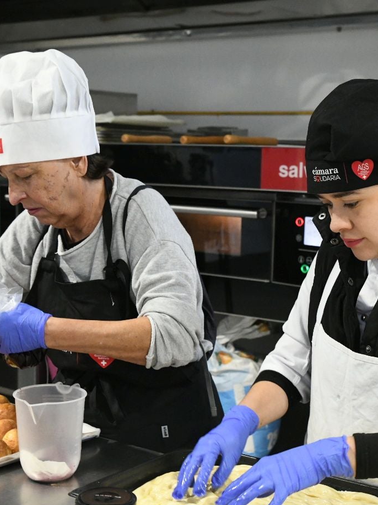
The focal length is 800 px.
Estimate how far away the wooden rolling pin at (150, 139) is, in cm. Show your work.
Edges: (120, 138), (173, 139)
True size ~ 20.5 cm
Size in the image = sqrt((173 - 120)**2 + (139 - 138)**2) = 53 px
Distance from the camera = focal length * true size / size in the image = 800 * 20.5 / 53 = 309.4 cm
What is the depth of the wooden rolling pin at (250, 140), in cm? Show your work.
Edges: (222, 139), (278, 141)
True size ~ 20.5 cm
Size in the image = sqrt((278 - 222)**2 + (141 - 139)**2) = 56 px
Distance from the camera = focal length * true size / size in the image = 800 * 20.5 / 56 = 292.9 cm
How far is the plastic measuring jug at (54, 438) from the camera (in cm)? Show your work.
Edges: (51, 383), (50, 482)
True size ~ 19.6 cm
Size in the image = sqrt((51 - 50)**2 + (482 - 383)**2) = 99 px
Distance from the camera = focal length * true size / size in the image = 800 * 19.6 / 99 = 158.4 cm
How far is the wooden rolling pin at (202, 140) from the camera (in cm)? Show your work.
Edges: (179, 139), (223, 139)
True size ~ 16.4 cm
Size in the image = 223 - 179 = 44 px
Distance from the camera = focal length * true size / size in the image = 800 * 16.4 / 44 = 298.2 cm
